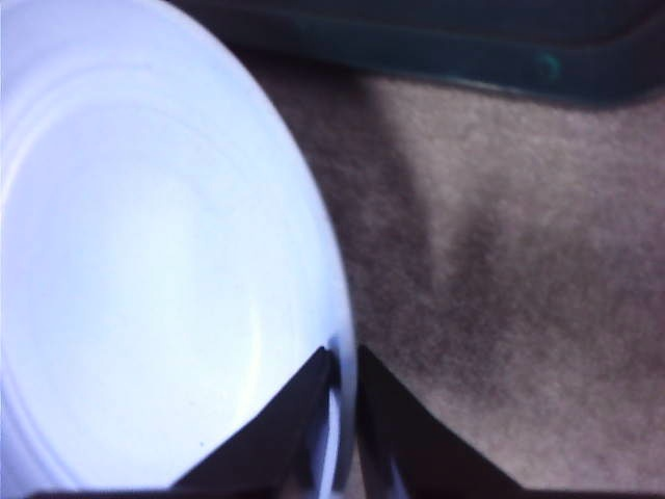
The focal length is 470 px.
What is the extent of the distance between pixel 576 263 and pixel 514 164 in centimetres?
2.6

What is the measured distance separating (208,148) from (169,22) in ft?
0.111

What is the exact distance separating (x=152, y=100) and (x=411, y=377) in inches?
4.40

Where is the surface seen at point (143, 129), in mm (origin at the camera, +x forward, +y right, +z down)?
(150, -63, -38)

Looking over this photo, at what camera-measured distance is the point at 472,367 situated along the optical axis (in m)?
0.116

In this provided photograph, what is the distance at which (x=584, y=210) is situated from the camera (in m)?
0.102

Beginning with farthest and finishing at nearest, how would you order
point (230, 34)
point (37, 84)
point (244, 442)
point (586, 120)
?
point (37, 84), point (230, 34), point (586, 120), point (244, 442)

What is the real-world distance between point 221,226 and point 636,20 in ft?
0.374

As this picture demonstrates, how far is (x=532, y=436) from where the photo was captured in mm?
112

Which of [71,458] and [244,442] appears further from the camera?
[71,458]

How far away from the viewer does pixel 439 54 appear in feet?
0.347

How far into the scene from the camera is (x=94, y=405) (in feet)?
0.581

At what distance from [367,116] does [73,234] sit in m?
0.119

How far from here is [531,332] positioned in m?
0.109

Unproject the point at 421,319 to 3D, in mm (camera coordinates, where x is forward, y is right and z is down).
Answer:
(120, 20, 18)

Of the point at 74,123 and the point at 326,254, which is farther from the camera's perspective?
the point at 74,123

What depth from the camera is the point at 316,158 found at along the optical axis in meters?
0.129

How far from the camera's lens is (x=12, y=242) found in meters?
0.182

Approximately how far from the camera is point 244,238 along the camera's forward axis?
0.140m

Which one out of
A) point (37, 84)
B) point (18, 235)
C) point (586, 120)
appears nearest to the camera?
point (586, 120)

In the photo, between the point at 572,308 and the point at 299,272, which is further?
the point at 299,272

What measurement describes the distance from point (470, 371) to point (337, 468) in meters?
0.040

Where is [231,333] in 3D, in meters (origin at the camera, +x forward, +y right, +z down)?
(0.148, -0.035, 0.027)
